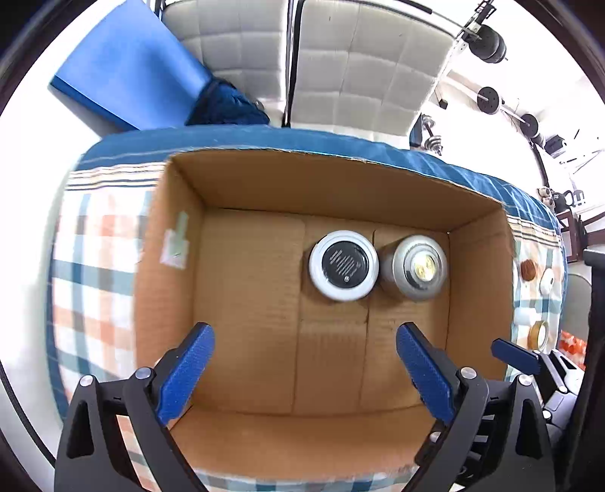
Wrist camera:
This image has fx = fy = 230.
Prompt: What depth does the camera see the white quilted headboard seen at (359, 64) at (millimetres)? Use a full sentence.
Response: The distance from the camera to the white quilted headboard seen at (359, 64) is 424 millimetres.

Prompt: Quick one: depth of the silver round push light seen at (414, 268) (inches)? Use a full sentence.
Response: In this image, the depth of the silver round push light seen at (414, 268) is roughly 8 inches.

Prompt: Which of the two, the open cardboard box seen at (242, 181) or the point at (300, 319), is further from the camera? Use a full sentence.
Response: Of the open cardboard box seen at (242, 181) and the point at (300, 319), the more remote from the camera is the point at (300, 319).

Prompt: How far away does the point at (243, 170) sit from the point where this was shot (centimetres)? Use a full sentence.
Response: The point at (243, 170) sits 18 centimetres from the camera.

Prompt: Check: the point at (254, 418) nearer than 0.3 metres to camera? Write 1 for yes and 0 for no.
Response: 1

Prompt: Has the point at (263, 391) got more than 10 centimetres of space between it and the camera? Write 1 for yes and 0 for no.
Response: 1

